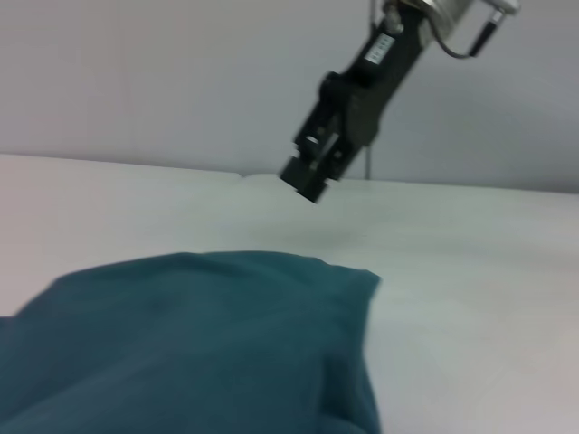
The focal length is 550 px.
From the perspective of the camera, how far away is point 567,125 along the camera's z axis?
0.626m

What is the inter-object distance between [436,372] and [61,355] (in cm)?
20.8

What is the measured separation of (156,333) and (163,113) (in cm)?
56.9

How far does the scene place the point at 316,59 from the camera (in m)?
0.696

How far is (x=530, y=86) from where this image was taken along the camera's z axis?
62.1 centimetres

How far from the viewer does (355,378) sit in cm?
25.0

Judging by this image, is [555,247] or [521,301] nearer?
[521,301]

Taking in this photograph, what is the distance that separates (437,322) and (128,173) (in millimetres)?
543

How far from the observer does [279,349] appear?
25.4 centimetres

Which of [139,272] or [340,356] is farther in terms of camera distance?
[139,272]

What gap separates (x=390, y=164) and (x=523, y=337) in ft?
1.283

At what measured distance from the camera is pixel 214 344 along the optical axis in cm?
26.4

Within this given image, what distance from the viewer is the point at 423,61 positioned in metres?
0.649

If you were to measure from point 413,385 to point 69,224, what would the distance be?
425 millimetres

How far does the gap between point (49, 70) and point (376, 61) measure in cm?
62.9

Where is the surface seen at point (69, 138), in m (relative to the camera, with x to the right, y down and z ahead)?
(-0.339, -0.130, 0.879)

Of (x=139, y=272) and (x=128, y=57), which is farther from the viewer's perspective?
(x=128, y=57)

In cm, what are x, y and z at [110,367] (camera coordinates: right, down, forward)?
(-8.3, 7.0, 26.6)

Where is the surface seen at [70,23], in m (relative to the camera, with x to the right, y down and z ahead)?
(-0.303, -0.282, 0.792)

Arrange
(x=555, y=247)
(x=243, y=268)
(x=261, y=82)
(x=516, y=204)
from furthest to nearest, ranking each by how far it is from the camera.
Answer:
(x=261, y=82) > (x=516, y=204) > (x=555, y=247) > (x=243, y=268)

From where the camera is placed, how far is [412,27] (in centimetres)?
38.7

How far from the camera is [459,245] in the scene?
50.4 cm

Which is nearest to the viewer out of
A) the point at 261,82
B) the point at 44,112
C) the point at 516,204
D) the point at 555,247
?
the point at 555,247
